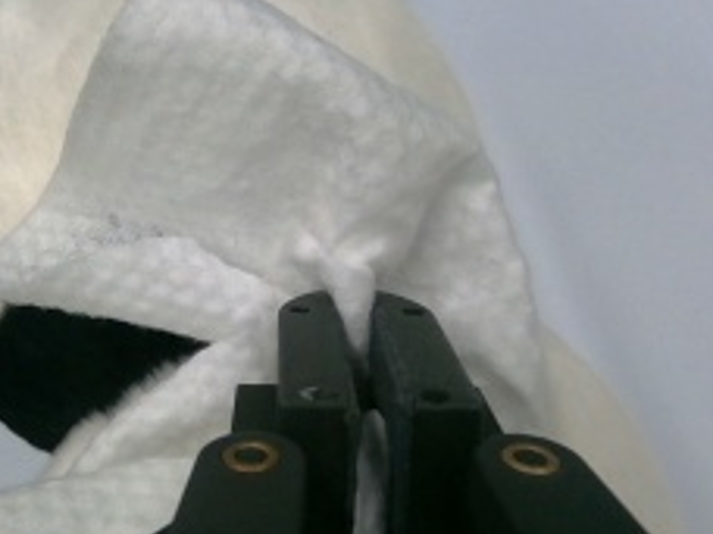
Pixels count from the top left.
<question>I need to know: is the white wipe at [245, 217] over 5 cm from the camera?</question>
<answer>Yes.</answer>
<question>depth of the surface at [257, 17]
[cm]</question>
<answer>I'd say 10.5 cm.</answer>
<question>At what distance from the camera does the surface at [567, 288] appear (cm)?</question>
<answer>Around 24.7 cm.</answer>
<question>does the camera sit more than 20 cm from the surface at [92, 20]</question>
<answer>No.</answer>
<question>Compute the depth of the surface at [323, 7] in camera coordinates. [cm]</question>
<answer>Its depth is about 14.3 cm.</answer>
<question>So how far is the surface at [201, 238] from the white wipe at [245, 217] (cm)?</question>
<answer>The distance is about 0.9 cm.</answer>
